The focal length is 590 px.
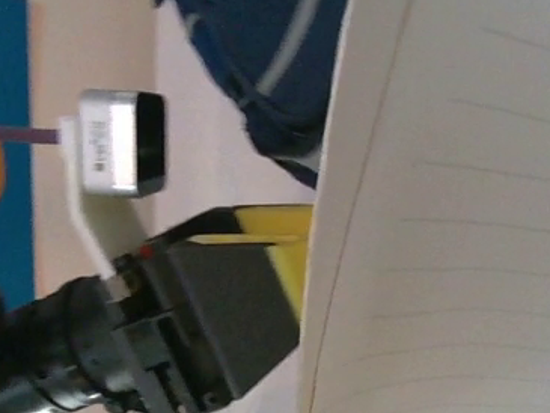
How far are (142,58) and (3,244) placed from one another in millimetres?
292

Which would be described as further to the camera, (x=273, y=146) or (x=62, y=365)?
(x=273, y=146)

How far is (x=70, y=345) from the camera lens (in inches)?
9.92

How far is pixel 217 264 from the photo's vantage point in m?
0.20

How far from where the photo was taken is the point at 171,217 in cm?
70.5

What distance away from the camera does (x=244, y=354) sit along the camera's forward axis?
8.16 inches

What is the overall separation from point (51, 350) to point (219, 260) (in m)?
0.10

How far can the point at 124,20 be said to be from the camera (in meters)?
0.78

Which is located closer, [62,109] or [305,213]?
[305,213]

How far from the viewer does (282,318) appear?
20.7cm

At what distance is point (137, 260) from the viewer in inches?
9.64

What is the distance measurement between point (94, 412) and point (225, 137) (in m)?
0.45

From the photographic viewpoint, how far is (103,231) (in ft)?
0.81

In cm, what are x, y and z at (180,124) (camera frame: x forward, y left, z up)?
(67.7, 10.5, 9.0)

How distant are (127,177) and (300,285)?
0.285 ft

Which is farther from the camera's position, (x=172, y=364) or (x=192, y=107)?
(x=192, y=107)

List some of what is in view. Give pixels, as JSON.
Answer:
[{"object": "notebook", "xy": [541, 205]}]

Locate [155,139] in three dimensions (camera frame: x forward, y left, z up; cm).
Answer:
(25.7, 5.0, 2.8)
